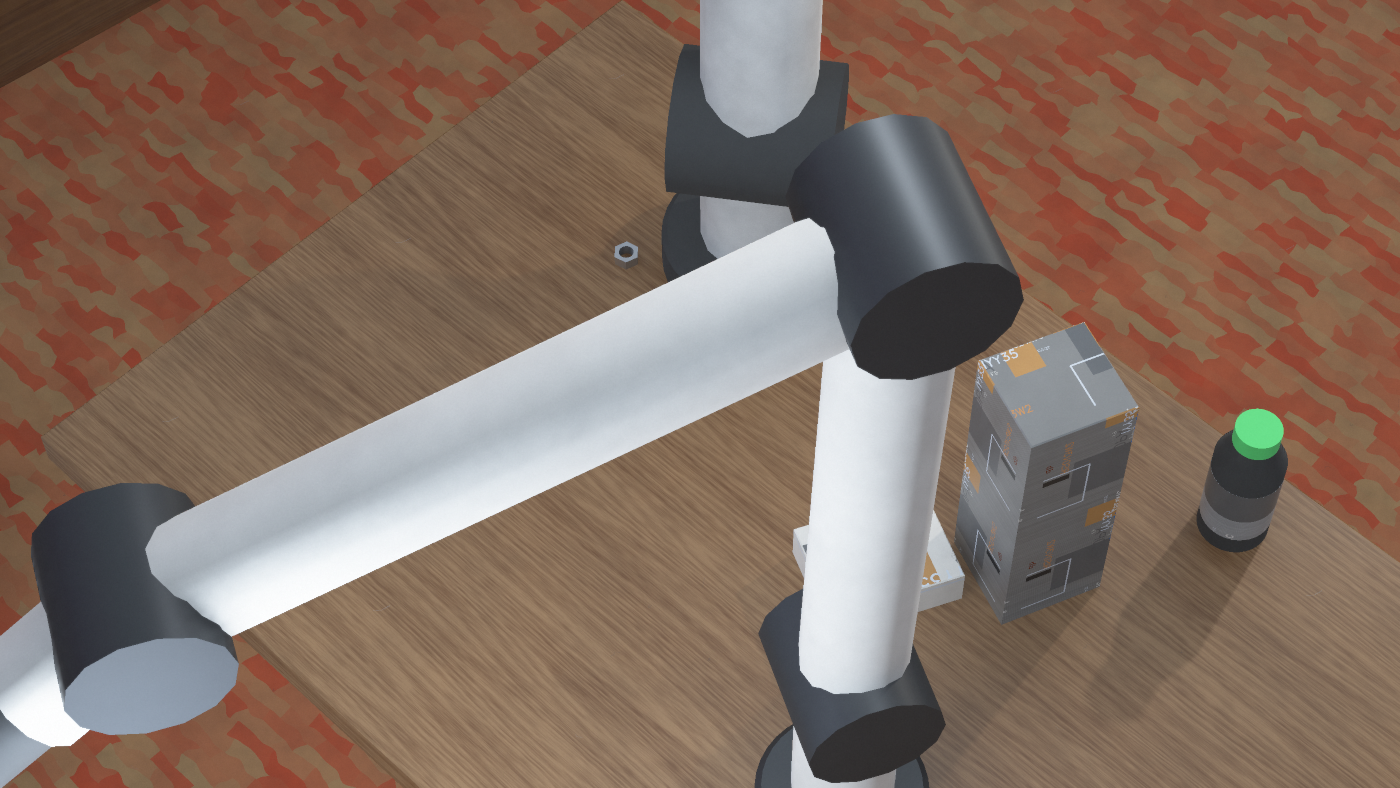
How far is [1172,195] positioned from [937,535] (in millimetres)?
1224

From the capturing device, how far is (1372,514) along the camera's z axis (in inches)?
104.43

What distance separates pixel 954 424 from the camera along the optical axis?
72.11 inches

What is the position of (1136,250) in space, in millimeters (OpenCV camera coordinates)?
(454, -149, 2840)

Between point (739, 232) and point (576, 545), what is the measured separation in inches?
9.40

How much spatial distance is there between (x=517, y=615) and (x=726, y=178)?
0.312 m

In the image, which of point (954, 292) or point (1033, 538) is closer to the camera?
point (954, 292)

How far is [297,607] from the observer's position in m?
1.753

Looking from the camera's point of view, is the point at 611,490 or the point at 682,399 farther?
the point at 611,490

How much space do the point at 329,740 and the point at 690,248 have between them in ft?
2.751

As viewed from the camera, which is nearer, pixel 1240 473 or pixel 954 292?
pixel 954 292

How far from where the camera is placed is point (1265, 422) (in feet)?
5.576

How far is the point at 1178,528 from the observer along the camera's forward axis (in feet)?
5.852

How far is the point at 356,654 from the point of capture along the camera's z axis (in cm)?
173.3

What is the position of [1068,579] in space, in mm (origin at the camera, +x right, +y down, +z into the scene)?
(234, 118, 1731)

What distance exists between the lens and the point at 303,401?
184.5 cm

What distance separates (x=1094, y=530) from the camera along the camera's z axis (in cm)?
169.2
